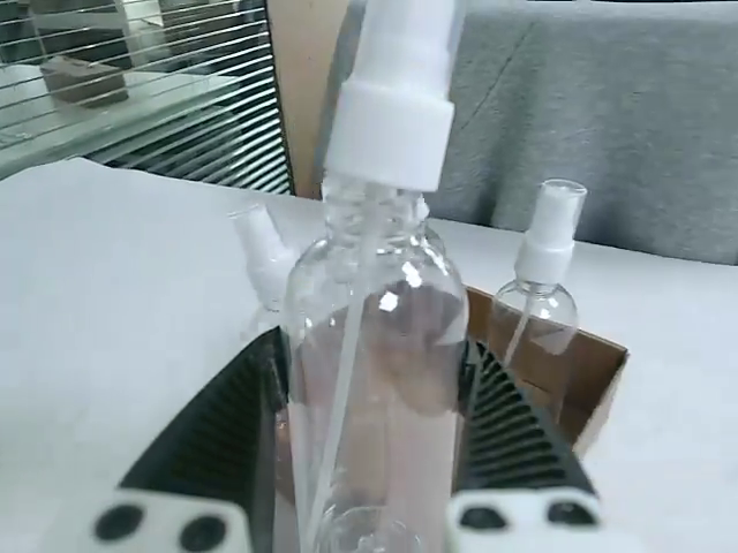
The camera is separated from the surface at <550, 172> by 45.9 cm.
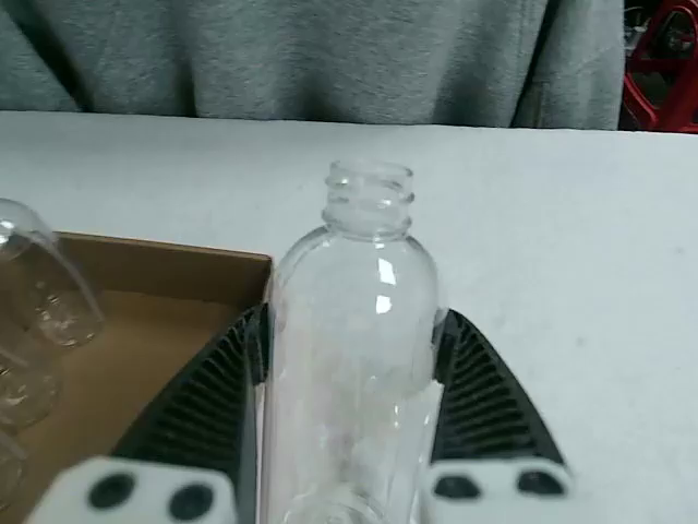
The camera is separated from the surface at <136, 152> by 40.7 cm.
